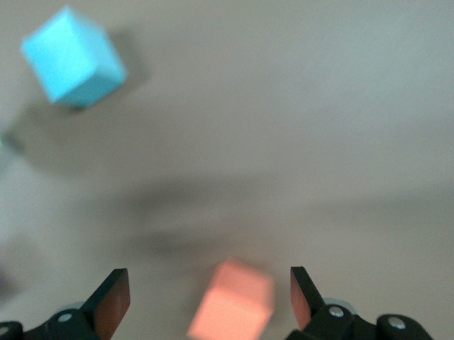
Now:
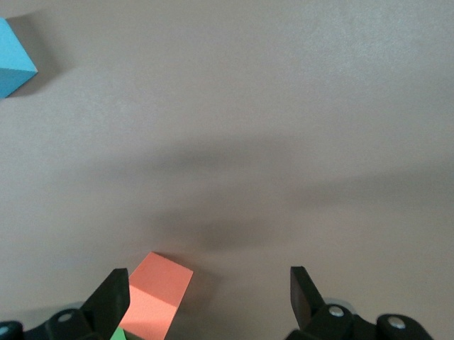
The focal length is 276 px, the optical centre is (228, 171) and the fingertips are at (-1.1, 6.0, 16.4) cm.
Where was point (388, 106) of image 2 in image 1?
out of view
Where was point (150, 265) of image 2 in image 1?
[231, 269]
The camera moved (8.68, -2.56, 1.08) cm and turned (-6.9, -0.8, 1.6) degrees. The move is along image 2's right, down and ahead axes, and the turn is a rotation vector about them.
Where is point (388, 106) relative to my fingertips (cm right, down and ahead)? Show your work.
In image 1: out of view, so can't triangulate
Estimated depth ≈ 24.7 cm
Right of the camera ≈ 14.5 cm
Down from the camera ≈ -5.9 cm
Offset = (right, down, depth) - fingertips = (14.5, -5.9, 24.7) - (-1.1, 6.0, 16.4) = (15.6, -11.9, 8.3) cm
Between the fingers? no
